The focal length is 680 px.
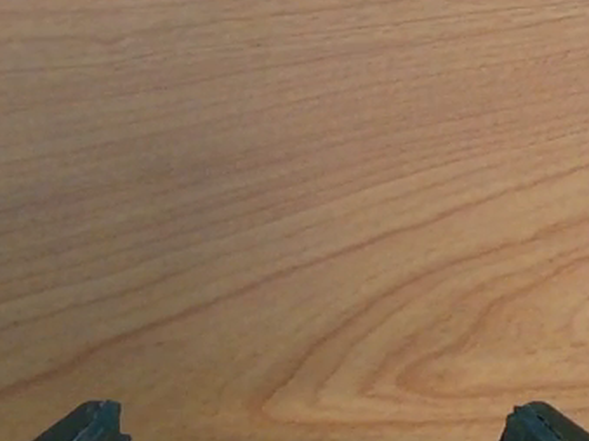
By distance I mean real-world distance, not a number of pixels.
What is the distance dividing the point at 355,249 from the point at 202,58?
6.6 cm

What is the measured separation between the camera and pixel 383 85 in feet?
0.61

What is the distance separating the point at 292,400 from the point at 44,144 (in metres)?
0.09

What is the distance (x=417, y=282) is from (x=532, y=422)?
0.09 metres

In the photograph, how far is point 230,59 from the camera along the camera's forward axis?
18.3 cm

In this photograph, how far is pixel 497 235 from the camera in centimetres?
17.7

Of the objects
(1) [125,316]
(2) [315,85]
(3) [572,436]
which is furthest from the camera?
(2) [315,85]

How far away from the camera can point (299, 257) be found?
16.9 centimetres

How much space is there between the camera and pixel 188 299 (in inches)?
6.39

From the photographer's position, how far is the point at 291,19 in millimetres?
189

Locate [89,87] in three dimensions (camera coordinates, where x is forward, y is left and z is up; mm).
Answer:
(176, 53, 34)

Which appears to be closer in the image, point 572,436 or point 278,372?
point 572,436

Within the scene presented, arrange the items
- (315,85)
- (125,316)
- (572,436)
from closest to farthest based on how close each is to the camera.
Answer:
(572,436)
(125,316)
(315,85)

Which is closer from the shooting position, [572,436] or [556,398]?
[572,436]

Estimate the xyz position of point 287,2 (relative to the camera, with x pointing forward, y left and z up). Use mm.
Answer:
(191, 2, 62)

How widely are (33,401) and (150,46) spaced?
9.4cm

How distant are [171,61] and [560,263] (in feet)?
0.38

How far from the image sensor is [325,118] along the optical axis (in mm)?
181

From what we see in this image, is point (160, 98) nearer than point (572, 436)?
No

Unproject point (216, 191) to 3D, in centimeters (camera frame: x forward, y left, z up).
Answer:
(17.1, 2.0, 0.7)

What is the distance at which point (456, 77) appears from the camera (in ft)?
0.62

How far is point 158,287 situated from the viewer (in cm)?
16.2

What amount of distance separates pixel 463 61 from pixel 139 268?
4.17 inches
